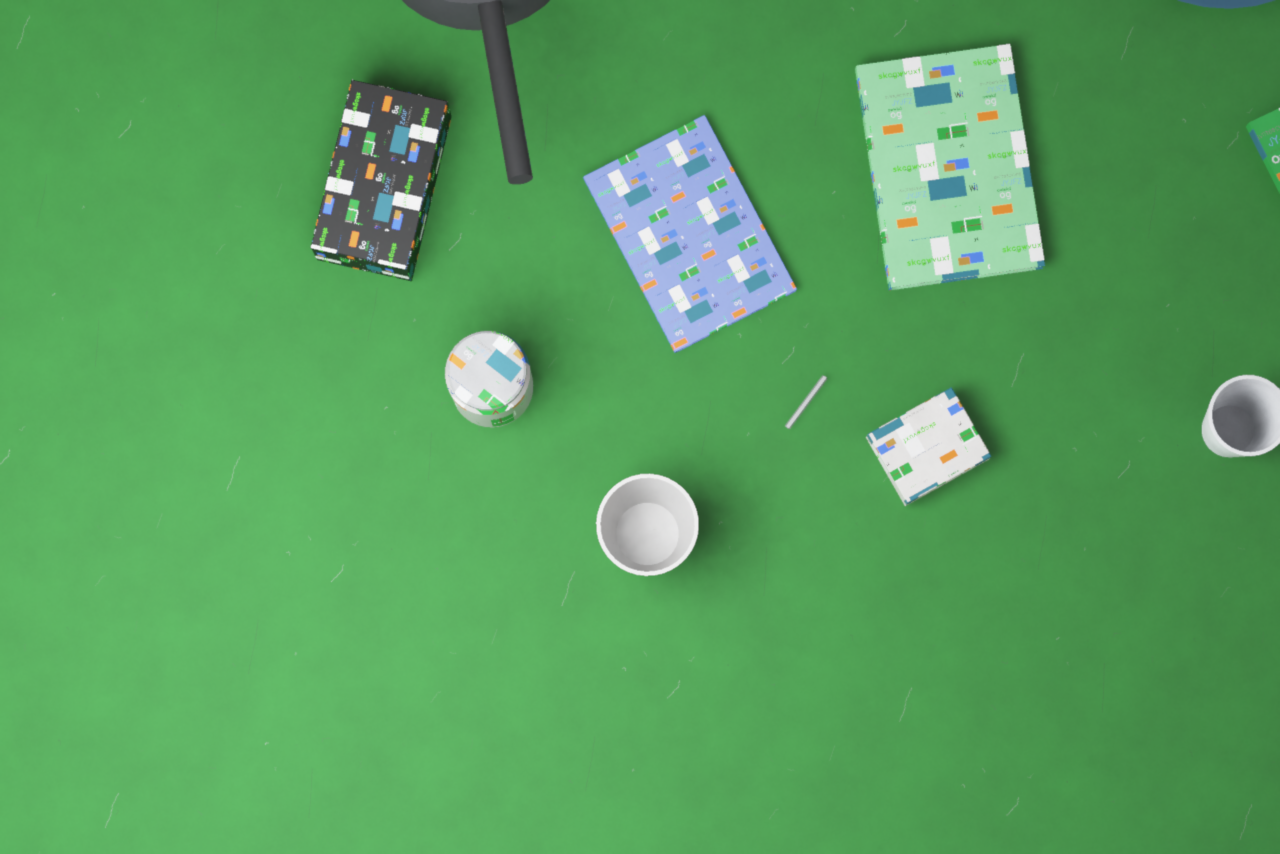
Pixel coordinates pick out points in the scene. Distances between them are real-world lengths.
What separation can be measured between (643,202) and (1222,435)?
560 millimetres

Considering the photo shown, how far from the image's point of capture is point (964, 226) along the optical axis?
3199 mm

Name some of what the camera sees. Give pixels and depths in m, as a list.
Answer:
- box (381, 180): 3.152 m
- book (689, 234): 3.206 m

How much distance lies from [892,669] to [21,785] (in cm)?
78.0

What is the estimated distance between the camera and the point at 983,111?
3212mm

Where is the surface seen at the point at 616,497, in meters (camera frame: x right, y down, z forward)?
(-0.021, 0.062, 3.118)

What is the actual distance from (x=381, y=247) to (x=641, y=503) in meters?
0.325

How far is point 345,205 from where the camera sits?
3150 millimetres

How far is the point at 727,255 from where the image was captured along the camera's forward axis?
3.204 metres

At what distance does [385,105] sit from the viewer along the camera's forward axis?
3161mm

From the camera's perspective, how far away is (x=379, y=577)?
3.178m

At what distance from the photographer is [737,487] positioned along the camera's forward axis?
3.188m

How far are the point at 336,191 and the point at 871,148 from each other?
1.583ft

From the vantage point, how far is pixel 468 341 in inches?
121.61

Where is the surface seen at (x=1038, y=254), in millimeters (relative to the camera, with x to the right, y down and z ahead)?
(358, -155, 3196)
